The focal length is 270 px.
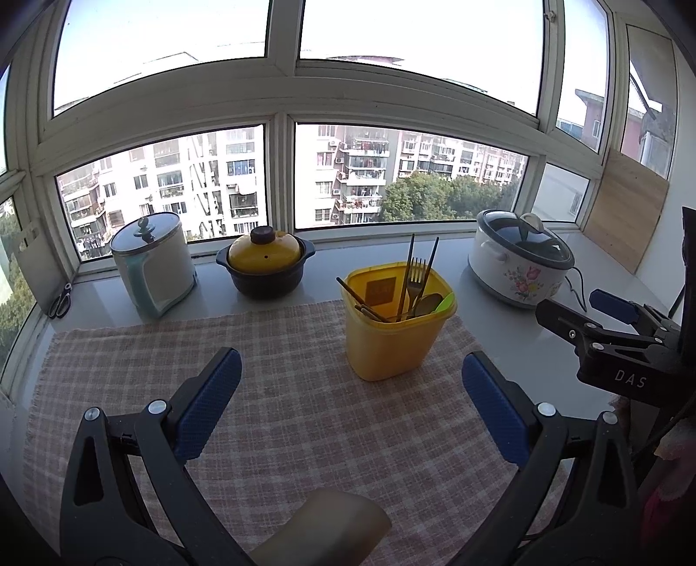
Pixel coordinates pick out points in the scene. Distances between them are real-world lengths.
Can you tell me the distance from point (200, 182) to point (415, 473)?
27.80 inches

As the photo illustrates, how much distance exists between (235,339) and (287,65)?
53.5 cm

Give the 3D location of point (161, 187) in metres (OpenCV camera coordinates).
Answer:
(-0.459, -0.212, 0.514)

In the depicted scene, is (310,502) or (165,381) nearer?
(310,502)

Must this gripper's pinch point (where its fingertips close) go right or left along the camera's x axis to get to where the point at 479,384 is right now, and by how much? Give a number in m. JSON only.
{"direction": "right", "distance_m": 0.050}

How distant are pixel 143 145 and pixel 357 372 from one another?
0.657 m

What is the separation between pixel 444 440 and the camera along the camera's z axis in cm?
30.5

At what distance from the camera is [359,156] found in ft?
2.088

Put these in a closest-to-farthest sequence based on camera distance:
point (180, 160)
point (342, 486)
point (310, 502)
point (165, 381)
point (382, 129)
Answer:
point (310, 502) < point (342, 486) < point (165, 381) < point (180, 160) < point (382, 129)

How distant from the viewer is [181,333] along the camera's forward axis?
1.364 feet

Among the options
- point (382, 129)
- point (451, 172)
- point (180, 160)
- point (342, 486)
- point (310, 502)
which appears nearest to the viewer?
point (310, 502)

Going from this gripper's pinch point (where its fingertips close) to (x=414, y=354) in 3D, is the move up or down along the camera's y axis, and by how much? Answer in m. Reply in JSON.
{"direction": "down", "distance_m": 0.077}

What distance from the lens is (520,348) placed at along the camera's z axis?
44.5 cm

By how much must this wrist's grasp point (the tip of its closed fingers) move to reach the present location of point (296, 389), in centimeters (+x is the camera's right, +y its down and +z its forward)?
(-7.6, 13.4, 23.3)

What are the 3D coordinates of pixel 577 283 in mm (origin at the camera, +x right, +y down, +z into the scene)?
(773, 30, 661)

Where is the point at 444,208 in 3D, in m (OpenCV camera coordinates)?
(0.312, -0.215, 0.819)

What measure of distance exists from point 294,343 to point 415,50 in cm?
73.8

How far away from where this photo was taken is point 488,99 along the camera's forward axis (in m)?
0.605

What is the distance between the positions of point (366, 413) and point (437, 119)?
0.646 meters

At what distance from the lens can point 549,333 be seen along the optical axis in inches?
18.86

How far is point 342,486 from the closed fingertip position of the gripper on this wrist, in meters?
0.253

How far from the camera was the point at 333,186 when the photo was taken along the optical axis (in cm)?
66.7

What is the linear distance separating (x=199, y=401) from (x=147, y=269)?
0.434 m

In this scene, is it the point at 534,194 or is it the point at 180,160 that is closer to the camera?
the point at 180,160

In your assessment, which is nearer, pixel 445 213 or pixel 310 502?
pixel 310 502

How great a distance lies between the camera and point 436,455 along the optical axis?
0.941 feet

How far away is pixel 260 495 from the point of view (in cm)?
22.9
